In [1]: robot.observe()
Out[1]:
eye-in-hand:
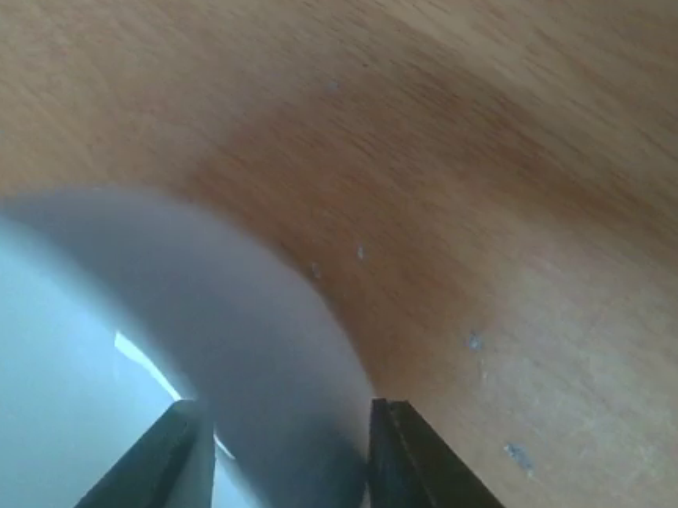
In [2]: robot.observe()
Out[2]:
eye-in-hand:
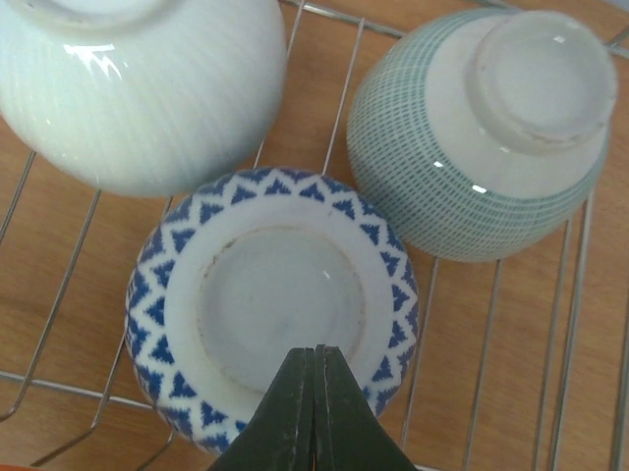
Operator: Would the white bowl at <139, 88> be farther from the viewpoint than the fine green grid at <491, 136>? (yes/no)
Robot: No.
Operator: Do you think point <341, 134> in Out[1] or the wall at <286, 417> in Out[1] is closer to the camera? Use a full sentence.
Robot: Between point <341, 134> in Out[1] and the wall at <286, 417> in Out[1], the lens is nearest to the wall at <286, 417> in Out[1].
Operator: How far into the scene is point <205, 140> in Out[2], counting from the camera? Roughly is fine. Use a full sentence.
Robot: Point <205, 140> in Out[2] lies at roughly 12 centimeters from the camera.
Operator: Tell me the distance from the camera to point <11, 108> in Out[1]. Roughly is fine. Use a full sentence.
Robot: Relative to the camera, point <11, 108> in Out[1] sits at a depth of 18 centimeters.
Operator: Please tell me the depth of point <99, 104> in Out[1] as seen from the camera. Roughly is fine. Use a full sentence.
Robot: Measured from the camera, point <99, 104> in Out[1] is 17 centimeters away.
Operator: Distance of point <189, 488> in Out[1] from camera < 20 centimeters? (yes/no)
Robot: Yes.
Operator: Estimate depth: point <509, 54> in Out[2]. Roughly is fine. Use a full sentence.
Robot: Along the camera's viewing axis, point <509, 54> in Out[2] is 13 centimeters out.
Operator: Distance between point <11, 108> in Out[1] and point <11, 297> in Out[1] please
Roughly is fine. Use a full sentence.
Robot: From point <11, 108> in Out[1] to point <11, 297> in Out[1] it is 8 centimeters.
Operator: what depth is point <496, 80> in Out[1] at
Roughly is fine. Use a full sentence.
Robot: The distance from the camera to point <496, 80> in Out[1] is 13 centimeters.
